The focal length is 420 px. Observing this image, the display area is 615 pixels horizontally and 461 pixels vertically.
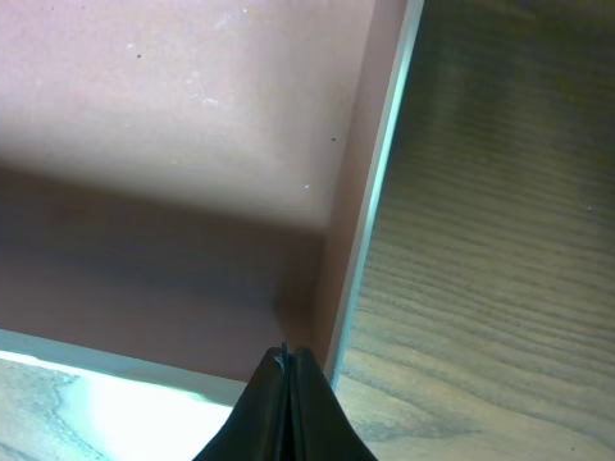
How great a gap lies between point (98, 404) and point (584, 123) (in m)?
0.252

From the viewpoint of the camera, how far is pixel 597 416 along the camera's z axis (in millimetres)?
194

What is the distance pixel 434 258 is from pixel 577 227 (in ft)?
0.209

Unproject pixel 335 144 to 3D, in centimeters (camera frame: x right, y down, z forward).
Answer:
(1.1, -3.7, 17.7)

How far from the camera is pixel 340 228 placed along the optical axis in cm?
16.9

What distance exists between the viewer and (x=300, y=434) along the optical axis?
0.216 feet

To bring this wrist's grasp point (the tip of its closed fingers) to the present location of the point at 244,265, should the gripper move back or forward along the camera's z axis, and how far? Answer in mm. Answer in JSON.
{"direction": "forward", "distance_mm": 86}

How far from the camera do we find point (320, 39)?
17.5 cm

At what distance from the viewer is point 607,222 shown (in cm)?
18.8

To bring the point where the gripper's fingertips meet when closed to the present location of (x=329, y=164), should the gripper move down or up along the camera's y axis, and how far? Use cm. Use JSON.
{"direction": "up", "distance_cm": 6.2}

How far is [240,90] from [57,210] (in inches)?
3.81

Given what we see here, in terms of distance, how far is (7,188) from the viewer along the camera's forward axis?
0.176 metres

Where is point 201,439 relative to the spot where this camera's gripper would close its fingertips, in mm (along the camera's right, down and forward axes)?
(-44, 62, 94)

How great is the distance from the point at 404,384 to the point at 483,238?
0.244 ft

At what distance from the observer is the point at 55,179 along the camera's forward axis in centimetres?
17.7

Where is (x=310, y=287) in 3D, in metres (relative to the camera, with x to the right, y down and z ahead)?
(0.001, 0.025, 0.181)

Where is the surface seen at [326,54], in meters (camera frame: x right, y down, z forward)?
(0.008, -0.074, 0.175)

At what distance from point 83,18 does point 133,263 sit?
0.356 ft

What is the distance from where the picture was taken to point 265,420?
65mm

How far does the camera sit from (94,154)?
176 mm

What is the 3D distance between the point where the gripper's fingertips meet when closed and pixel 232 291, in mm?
91

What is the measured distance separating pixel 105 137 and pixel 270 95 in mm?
74
